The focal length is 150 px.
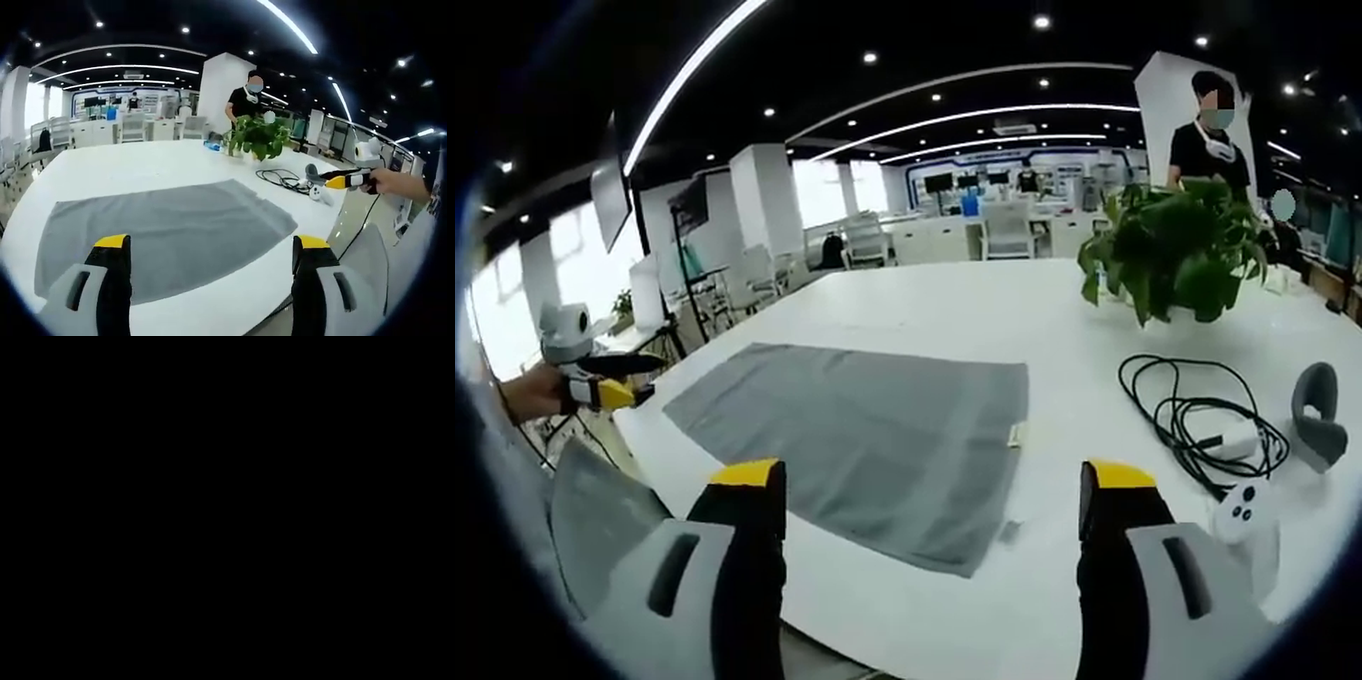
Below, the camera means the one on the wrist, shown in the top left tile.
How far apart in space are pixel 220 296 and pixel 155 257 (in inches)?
5.65

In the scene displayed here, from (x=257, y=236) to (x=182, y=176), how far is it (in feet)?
1.252

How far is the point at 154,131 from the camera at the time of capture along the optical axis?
8.338 feet

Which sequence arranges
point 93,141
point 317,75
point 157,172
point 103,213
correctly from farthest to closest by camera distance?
1. point 317,75
2. point 93,141
3. point 157,172
4. point 103,213

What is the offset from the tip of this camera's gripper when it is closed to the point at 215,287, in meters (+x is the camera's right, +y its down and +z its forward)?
(0.000, 0.158, 0.079)

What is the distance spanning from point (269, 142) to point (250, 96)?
122.8 centimetres

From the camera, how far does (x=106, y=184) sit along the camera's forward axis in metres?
0.433

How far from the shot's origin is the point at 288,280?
21.9 cm

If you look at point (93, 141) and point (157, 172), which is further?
point (93, 141)

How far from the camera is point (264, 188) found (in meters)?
0.601

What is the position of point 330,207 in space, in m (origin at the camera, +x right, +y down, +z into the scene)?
(0.502, 0.167, 0.505)

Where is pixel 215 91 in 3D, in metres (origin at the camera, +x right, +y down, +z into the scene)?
(-0.074, -1.913, 3.292)

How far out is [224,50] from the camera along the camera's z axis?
2.952 metres

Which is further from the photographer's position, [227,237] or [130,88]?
[130,88]

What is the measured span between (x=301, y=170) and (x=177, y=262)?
974 millimetres

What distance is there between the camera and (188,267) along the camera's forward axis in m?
0.235

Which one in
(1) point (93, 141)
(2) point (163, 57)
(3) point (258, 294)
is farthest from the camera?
(2) point (163, 57)

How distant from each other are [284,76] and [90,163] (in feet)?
16.020

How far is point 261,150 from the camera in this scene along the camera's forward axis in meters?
0.736

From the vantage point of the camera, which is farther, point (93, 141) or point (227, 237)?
point (93, 141)

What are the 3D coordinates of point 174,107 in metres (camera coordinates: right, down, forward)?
(-1.081, -1.567, 3.336)

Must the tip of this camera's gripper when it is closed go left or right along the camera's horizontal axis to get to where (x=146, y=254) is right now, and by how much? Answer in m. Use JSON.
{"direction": "left", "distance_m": 0.140}

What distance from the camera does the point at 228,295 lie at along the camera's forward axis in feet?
0.623

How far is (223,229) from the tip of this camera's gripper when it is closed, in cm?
24.7

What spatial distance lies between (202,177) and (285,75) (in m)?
4.552

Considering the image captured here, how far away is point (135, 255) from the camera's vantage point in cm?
22.5

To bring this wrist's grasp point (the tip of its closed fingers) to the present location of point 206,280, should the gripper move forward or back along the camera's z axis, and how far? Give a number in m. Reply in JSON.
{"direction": "forward", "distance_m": 0.090}
